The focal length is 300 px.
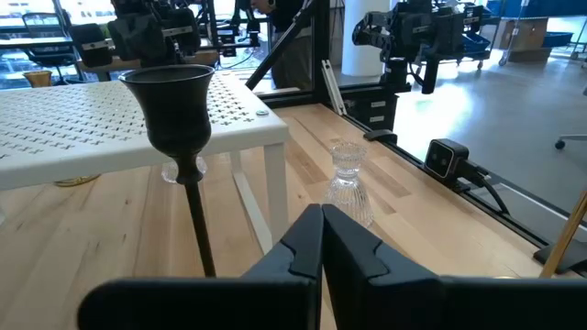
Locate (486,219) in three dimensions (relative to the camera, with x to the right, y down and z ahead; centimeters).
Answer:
(24.1, 6.4, 37.1)

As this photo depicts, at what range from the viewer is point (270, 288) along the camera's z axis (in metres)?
0.035

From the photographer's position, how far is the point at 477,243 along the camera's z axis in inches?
13.13

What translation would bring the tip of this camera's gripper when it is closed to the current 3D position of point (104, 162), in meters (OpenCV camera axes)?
(-0.129, -0.023, 0.073)

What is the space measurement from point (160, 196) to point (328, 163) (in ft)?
0.902

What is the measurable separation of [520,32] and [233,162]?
5.328 m

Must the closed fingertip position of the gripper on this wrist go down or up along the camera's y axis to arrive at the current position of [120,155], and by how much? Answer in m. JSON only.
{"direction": "up", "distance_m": 0.027}

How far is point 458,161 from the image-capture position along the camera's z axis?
0.417 metres

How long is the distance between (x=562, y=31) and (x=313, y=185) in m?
5.312

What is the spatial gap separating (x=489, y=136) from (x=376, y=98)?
7.078ft

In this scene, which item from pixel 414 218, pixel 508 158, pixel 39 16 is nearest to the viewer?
pixel 414 218

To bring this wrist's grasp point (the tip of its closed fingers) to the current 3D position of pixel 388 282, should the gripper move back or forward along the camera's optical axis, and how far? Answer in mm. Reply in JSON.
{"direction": "back", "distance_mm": 55}

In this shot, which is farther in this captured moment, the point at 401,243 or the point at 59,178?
the point at 401,243

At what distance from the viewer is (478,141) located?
8.017 ft

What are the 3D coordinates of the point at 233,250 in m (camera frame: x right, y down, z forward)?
(-0.071, 0.093, 0.339)

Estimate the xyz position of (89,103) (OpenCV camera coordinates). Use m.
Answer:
(-0.195, -0.062, 0.279)

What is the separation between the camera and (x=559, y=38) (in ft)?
13.051

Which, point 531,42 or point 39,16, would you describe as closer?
point 39,16

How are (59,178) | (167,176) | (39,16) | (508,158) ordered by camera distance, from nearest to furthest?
1. (59,178)
2. (167,176)
3. (508,158)
4. (39,16)

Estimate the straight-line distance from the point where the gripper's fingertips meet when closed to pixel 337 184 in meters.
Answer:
0.254

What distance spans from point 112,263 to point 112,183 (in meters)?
0.201

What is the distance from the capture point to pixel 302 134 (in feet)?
2.125

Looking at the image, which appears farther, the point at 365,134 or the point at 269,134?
the point at 365,134

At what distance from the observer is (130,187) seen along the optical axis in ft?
1.549

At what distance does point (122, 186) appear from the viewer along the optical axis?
0.476 meters

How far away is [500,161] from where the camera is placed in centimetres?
212.9

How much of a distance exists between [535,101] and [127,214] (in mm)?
4178
